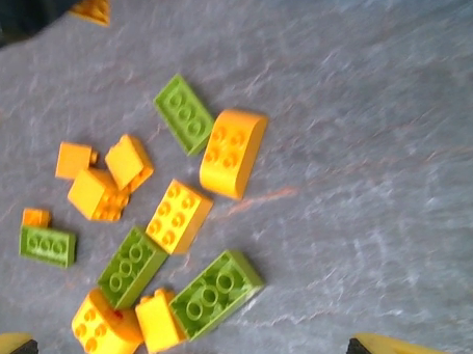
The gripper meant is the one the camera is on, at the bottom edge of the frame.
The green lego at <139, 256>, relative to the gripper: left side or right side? Looks like left.
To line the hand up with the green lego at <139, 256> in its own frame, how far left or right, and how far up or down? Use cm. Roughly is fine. Aligning the claw with the green lego at <139, 256> in the gripper's own frame takes 4 cm to the left and 11 cm down.
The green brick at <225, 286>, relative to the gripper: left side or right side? Looks like right.
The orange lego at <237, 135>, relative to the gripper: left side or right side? Looks like right.
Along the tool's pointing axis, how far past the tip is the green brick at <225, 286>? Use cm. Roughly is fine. 16 cm more.
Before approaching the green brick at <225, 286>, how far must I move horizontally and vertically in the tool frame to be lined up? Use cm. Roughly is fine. You'd move 2 cm to the right and 10 cm down.
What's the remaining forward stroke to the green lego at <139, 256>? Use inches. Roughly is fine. The green lego at <139, 256>: 8 in.
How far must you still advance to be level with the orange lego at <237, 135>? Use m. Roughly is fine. Approximately 0.21 m.
